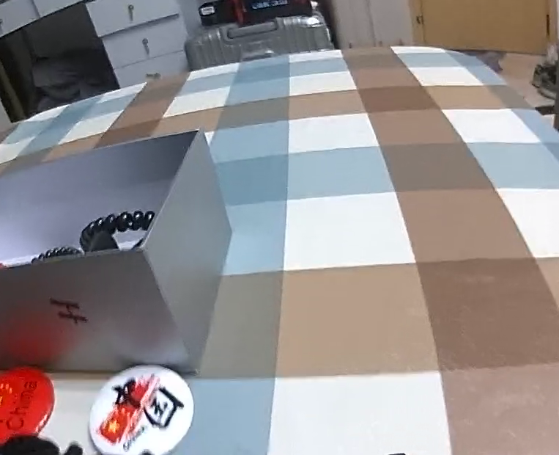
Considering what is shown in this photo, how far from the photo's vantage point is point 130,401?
0.156 meters

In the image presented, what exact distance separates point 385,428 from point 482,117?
0.921 ft

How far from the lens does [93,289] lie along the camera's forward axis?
14.8 centimetres

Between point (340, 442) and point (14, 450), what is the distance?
4.92 inches

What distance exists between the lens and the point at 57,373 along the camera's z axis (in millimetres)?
181

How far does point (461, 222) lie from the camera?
0.229 meters

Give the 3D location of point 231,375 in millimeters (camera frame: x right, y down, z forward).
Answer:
(-18, 58, 170)

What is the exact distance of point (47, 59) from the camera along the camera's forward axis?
184.0 centimetres

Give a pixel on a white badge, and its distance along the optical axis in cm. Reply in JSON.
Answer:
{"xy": [140, 409], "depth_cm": 15.3}

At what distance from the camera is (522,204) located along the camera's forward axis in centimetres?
23.6

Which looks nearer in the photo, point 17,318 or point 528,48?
point 17,318

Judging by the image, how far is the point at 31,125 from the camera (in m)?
0.558

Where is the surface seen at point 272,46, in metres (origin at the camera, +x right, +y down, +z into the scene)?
(0.000, -0.589, 1.389)

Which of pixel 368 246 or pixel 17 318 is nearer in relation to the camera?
pixel 17 318

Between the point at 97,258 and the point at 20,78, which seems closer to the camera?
the point at 97,258

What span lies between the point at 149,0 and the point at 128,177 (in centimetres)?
157.7

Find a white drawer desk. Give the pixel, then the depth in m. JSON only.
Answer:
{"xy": [103, 17], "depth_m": 1.522}

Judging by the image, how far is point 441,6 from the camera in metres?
1.913

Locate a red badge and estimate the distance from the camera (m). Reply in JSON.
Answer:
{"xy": [17, 406], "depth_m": 0.160}

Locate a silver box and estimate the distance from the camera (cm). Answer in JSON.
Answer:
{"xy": [110, 296], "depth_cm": 15.0}

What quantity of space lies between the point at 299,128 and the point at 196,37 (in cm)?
121.2
